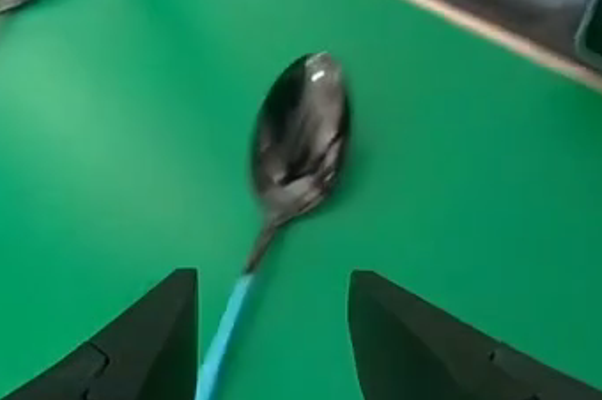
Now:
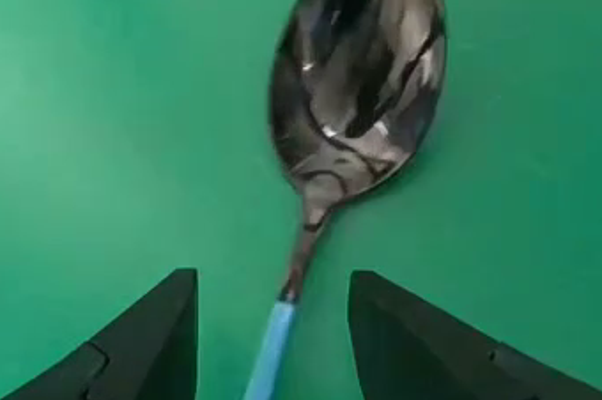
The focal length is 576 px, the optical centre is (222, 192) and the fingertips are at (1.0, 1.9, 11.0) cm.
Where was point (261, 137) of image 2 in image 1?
[246, 174]
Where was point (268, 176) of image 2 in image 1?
[247, 200]
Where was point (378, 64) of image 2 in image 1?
[307, 140]
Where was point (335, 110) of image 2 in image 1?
[279, 166]
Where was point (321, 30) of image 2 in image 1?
[272, 122]
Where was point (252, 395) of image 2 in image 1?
[210, 357]
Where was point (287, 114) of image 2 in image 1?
[260, 162]
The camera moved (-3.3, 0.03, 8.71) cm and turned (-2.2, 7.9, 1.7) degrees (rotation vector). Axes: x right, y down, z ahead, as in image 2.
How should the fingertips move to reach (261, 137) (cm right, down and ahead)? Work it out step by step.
Same point in image 1: (246, 174)
Lens distortion: small
Corrected for the turn = (246, 174) rotated by (2.2, -7.9, -1.7) degrees = (165, 152)
Parallax in x = 165 - 261 = -96 px
Pixels from centre = 165 - 222 = -57 px
Depth = (focal length * move right - pixels from centre * move ahead) / parallax = (576 * (-3.3) - (-57) * 8.71) / (-96) = (-1900.8 - (-496.47)) / (-96) = -1404.33 / (-96) = 14.6 cm
Right of the camera = (x - centre x) * depth / focal length = (261 - 222) * 14.6 / 576 = 1.0 cm
Down from the camera = (y - centre y) * depth / focal length = (137 - 192) * 14.6 / 576 = -1.4 cm
Offset = (right, down, depth) - fingertips = (1.0, -1.4, 14.6) - (1.0, 1.9, 11.0) = (0.0, -3.3, 3.6) cm
If I closed now, would that point be between the fingertips? no
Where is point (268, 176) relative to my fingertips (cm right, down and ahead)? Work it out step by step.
Same point in image 1: (247, 200)
Lens distortion: small
Corrected for the turn = (247, 200) rotated by (2.2, -7.9, -1.7) degrees = (167, 178)
Parallax in x = 167 - 268 = -101 px
Pixels from centre = 167 - 222 = -55 px
Depth = (focal length * move right - pixels from centre * move ahead) / parallax = (576 * (-3.3) - (-55) * 8.71) / (-101) = (-1900.8 - (-479.05)) / (-101) = -1421.75 / (-101) = 14.1 cm
Right of the camera = (x - centre x) * depth / focal length = (268 - 222) * 14.1 / 576 = 1.1 cm
Down from the camera = (y - centre y) * depth / focal length = (176 - 192) * 14.1 / 576 = -0.4 cm
Offset = (right, down, depth) - fingertips = (1.1, -0.4, 14.1) - (1.0, 1.9, 11.0) = (0.1, -2.3, 3.1) cm
If I closed now, would that point be between the fingertips? no
